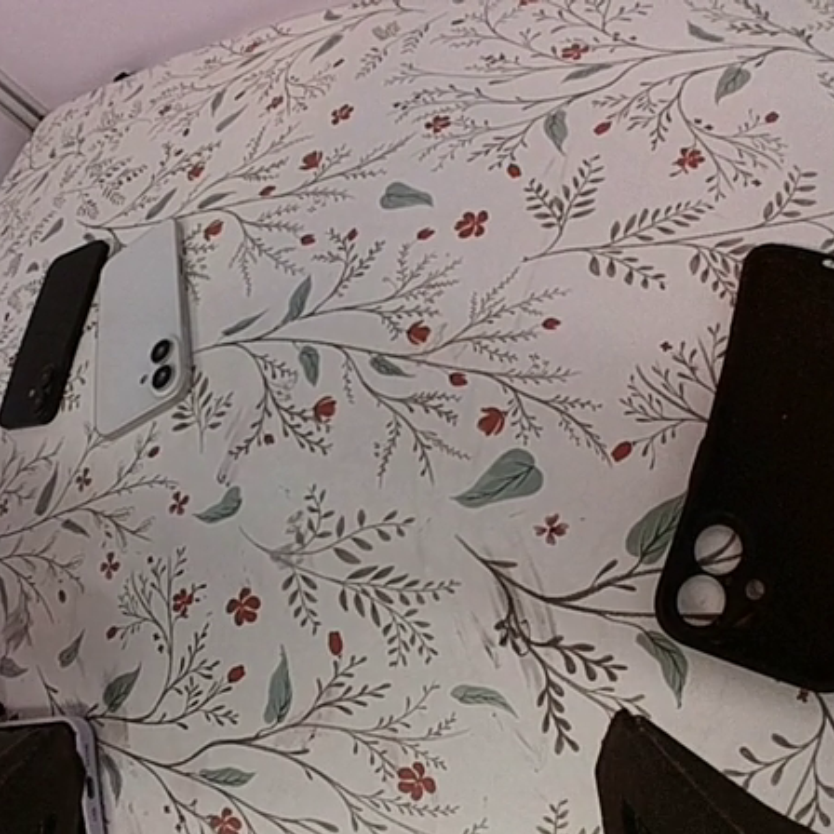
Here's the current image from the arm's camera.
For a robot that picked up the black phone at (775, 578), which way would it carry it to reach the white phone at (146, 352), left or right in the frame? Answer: left
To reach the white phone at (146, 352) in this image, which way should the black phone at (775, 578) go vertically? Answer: up
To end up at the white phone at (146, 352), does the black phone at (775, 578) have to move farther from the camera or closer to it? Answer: farther
